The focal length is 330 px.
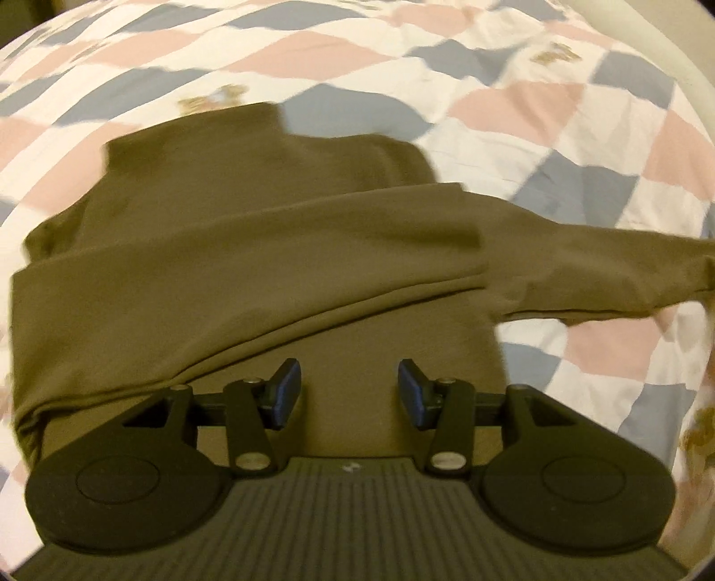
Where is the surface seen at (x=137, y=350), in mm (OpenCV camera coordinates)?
(-138, 42, 183)

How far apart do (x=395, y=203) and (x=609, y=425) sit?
27.8 centimetres

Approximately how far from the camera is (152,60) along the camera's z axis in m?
0.32

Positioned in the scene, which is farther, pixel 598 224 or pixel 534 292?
pixel 598 224

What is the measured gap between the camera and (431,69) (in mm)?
356

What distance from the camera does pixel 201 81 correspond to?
0.30 meters

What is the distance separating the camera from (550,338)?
23.0 cm

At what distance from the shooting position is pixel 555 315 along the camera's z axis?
0.780 feet

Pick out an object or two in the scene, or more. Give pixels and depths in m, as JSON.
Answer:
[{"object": "bedspread", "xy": [559, 134], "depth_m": 0.307}]

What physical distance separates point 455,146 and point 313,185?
0.16 metres

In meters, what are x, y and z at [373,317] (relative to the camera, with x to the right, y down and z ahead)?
(0.014, 0.021, 0.215)

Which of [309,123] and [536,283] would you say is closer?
[536,283]

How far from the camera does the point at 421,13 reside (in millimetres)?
422

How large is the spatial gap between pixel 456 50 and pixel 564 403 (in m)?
0.47

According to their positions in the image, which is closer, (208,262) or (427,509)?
(427,509)

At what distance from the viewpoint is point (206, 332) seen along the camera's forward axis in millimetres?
196

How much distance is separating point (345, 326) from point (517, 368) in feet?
0.41

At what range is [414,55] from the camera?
36.6 cm
